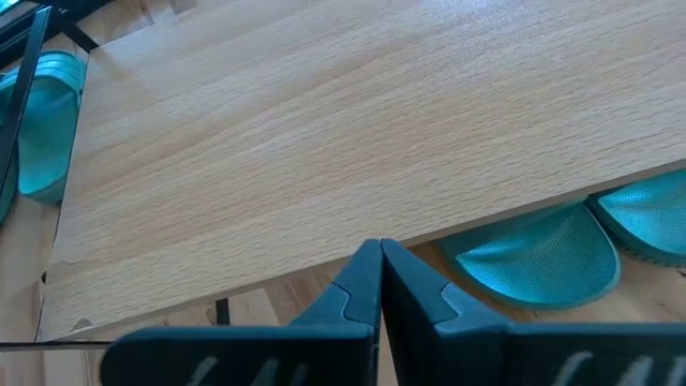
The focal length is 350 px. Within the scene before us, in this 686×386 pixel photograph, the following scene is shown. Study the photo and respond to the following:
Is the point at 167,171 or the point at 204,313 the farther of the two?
the point at 204,313

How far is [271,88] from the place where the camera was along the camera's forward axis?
18.4cm

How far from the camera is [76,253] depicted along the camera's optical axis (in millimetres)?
171

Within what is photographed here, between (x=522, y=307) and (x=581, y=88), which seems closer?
(x=581, y=88)

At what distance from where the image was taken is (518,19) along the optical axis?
16.5cm

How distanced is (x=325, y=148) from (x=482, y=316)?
0.373 ft

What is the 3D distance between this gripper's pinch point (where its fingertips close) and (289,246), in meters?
0.050

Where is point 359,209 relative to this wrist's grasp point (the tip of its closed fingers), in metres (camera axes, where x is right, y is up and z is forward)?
(-0.007, 0.012, 0.034)

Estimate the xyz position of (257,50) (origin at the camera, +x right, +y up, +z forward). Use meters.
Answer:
(-0.053, 0.082, 0.200)

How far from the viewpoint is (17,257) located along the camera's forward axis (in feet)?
1.250

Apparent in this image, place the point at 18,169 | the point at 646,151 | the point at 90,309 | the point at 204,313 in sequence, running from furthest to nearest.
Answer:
the point at 18,169
the point at 204,313
the point at 90,309
the point at 646,151

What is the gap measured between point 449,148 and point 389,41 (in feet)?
0.235

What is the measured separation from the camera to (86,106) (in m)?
0.219

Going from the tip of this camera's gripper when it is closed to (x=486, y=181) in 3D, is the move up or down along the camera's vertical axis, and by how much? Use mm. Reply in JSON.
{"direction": "up", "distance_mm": 23}

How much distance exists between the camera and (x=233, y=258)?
148mm

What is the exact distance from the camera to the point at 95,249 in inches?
6.64

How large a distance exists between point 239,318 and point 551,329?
0.964 feet

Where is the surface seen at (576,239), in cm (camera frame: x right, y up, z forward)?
(15.3, -3.1, 23.4)

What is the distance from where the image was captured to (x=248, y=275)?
144mm

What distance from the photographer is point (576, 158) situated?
0.131 m

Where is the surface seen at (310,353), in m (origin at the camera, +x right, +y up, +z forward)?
(-0.004, -0.016, 0.035)

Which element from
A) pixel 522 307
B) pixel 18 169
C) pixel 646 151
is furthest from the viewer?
pixel 18 169

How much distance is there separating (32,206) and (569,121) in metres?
0.540

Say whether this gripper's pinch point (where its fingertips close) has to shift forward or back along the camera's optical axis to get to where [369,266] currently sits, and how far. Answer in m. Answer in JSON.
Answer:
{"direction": "back", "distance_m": 0.026}

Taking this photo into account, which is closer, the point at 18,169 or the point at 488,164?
the point at 488,164

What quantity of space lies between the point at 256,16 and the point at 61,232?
0.534 ft

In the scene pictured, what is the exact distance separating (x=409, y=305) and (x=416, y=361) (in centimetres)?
1.1
